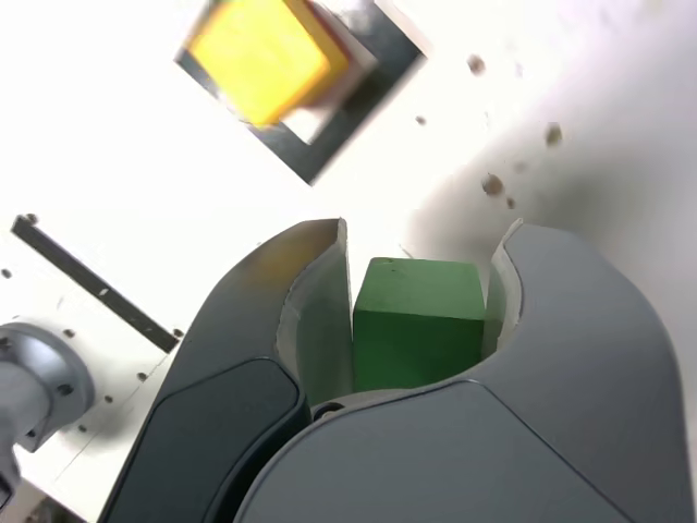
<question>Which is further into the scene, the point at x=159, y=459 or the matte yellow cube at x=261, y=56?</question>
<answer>The matte yellow cube at x=261, y=56 sits farther back.</answer>
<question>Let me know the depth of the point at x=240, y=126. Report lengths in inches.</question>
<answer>10.1 inches.</answer>
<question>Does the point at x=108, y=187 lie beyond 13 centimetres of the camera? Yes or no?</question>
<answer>Yes.</answer>
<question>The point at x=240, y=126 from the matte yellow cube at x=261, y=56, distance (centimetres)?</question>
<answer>Around 9.5 centimetres, point to point.</answer>
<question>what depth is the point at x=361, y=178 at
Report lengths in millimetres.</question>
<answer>The camera is 255 millimetres from the point at x=361, y=178.</answer>
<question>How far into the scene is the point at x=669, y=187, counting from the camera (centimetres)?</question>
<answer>About 22.5 centimetres from the camera.</answer>
